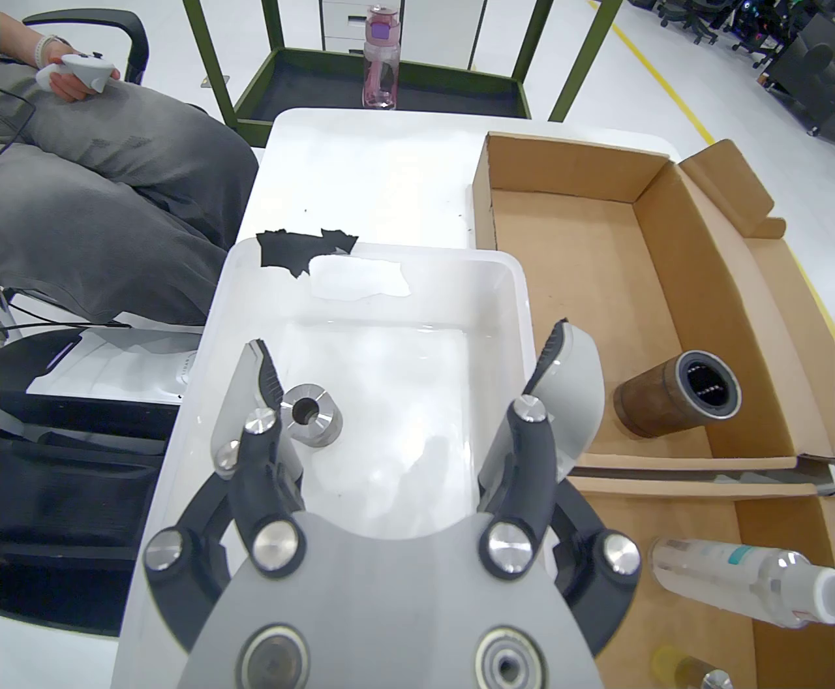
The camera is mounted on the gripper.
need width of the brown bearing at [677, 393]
~5.2 cm.
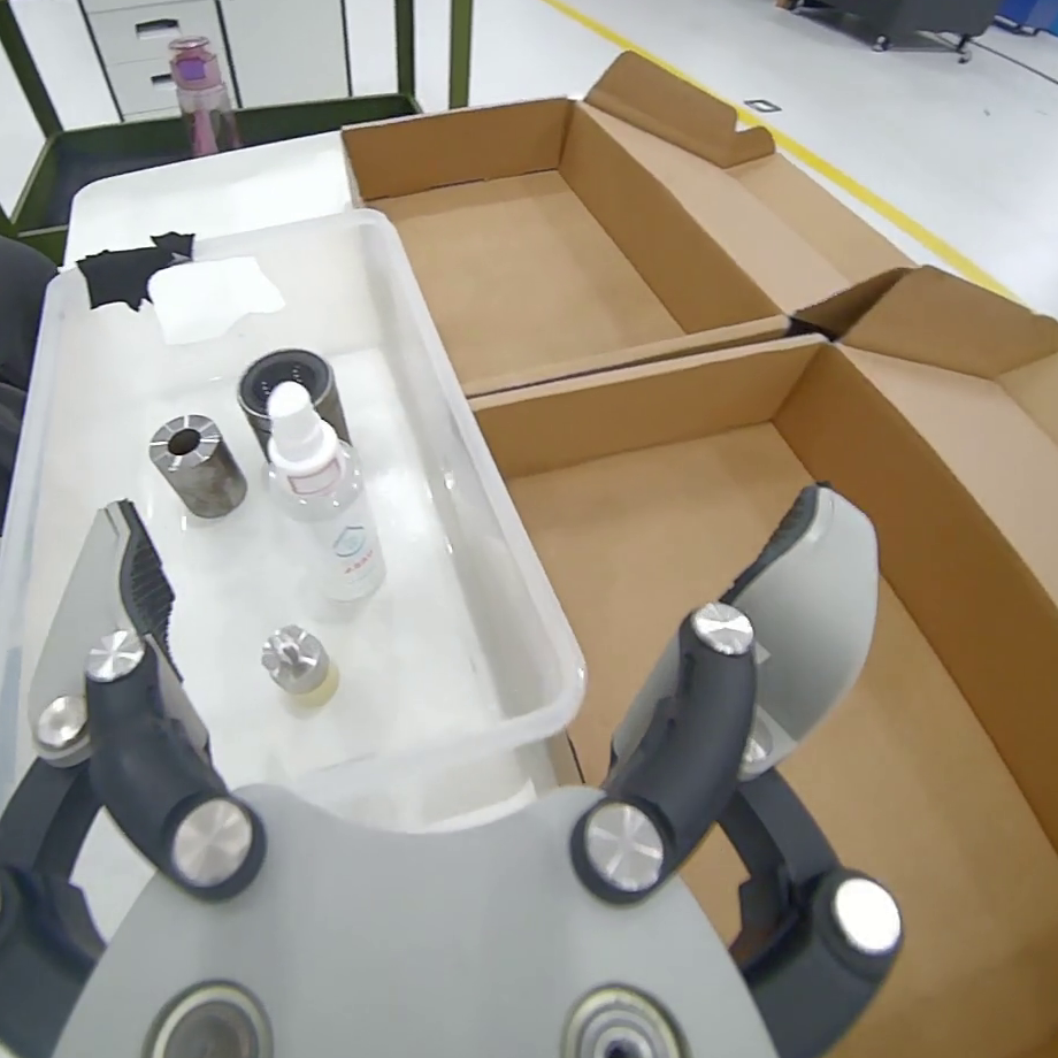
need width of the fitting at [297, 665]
~2.6 cm.
